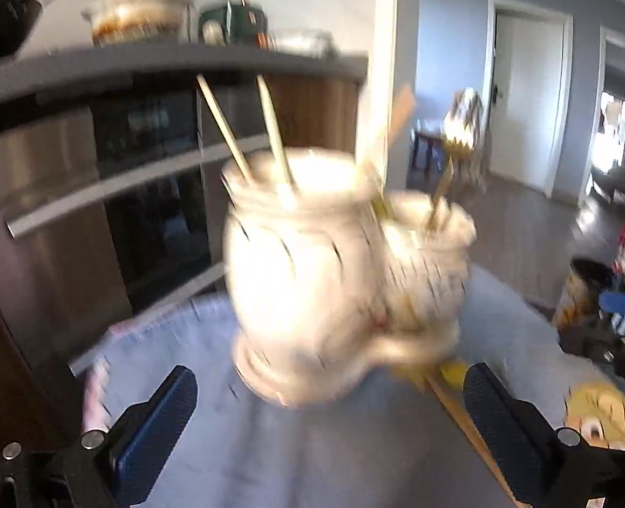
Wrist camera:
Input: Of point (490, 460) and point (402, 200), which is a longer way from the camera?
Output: Point (402, 200), I'd say.
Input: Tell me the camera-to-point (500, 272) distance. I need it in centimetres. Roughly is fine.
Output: Roughly 143 centimetres.
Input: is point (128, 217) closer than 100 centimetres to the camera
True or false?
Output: true
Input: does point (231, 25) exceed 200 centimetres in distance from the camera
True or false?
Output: false
